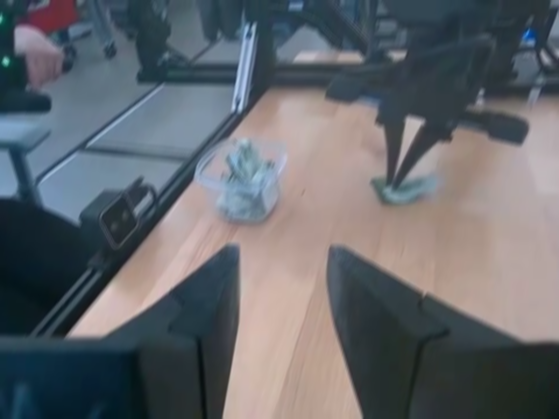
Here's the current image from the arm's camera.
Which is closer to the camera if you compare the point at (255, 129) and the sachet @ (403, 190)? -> The sachet @ (403, 190).
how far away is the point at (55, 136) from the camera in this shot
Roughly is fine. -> 245 centimeters.
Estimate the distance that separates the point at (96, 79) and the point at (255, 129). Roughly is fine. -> 340 centimeters.
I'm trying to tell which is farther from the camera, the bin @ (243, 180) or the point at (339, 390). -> The bin @ (243, 180).
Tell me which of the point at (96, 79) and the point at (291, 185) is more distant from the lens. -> The point at (96, 79).
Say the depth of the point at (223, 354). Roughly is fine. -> 8 centimeters.
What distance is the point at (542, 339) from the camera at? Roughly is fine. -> 28 centimeters.
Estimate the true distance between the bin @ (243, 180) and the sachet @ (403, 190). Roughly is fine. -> 17 centimeters.
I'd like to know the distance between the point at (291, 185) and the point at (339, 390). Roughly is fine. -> 24 centimeters.
